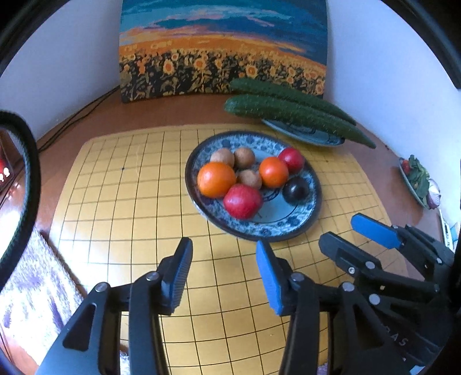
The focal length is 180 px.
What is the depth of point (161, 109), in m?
0.28
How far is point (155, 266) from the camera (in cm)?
13.2
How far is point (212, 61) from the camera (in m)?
0.28
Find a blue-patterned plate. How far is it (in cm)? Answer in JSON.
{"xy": [299, 227], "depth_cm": 15.1}
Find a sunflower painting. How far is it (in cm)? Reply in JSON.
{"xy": [222, 48], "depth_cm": 26.7}
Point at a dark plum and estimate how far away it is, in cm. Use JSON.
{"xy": [296, 189], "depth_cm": 16.0}
